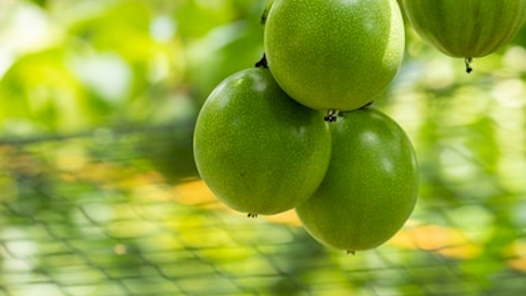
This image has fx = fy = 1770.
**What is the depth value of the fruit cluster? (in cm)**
About 74.5 centimeters.

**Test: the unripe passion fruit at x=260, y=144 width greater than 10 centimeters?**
No

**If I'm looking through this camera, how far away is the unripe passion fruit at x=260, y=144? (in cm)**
78.4 centimeters, roughly.

